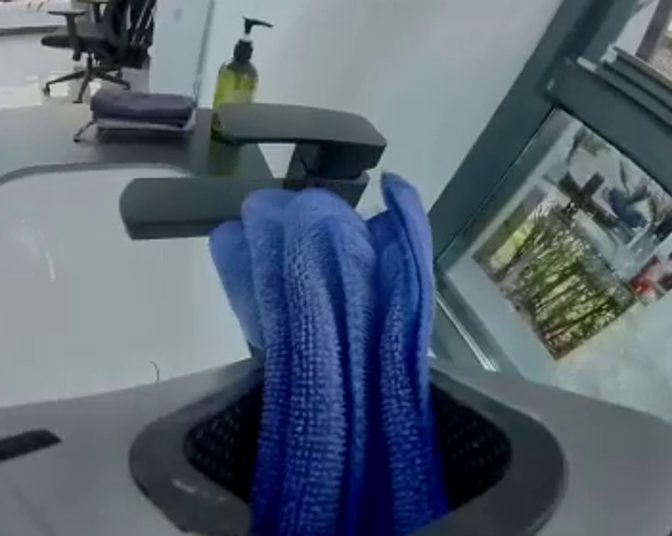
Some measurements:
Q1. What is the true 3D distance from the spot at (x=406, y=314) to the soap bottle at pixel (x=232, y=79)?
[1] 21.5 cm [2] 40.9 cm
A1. 2

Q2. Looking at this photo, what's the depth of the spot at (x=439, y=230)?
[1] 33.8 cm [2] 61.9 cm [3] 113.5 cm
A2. 2

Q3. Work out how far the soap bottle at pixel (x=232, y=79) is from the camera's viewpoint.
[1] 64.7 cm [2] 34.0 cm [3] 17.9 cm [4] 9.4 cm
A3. 2

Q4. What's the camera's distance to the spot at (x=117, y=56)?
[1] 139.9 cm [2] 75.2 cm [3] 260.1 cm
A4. 1

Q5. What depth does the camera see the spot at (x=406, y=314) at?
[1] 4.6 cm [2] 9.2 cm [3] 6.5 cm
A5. 2

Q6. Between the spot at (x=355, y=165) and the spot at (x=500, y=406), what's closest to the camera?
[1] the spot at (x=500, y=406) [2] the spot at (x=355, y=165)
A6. 1

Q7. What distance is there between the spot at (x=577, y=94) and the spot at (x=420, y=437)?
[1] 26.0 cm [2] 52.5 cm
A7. 2

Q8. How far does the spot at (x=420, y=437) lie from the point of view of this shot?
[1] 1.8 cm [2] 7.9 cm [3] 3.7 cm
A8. 2

